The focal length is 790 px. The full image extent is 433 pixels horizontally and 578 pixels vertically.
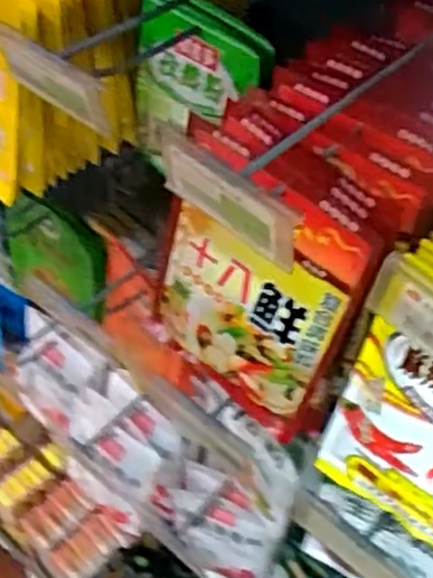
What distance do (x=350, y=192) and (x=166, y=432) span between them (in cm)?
57.9

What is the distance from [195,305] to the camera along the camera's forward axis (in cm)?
58.1

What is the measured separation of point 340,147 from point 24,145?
0.318m

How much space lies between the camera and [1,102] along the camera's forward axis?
651 mm

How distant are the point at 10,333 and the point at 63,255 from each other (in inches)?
11.63

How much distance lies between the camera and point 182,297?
590 millimetres

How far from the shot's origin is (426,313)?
377mm

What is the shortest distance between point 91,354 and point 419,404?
62.9cm

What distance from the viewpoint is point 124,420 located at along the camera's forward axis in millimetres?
956

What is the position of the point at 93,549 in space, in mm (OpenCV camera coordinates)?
(-163, 345, 1095)

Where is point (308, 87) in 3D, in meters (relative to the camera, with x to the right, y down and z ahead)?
(0.066, -0.144, 0.553)

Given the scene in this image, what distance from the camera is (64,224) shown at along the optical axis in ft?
2.677

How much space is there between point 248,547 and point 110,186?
0.503m

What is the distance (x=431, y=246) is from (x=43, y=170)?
1.281 ft

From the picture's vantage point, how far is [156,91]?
0.662 meters

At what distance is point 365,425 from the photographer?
0.483m

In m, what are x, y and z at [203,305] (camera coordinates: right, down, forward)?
(-0.009, 0.011, 0.574)

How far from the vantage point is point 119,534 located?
1106 mm
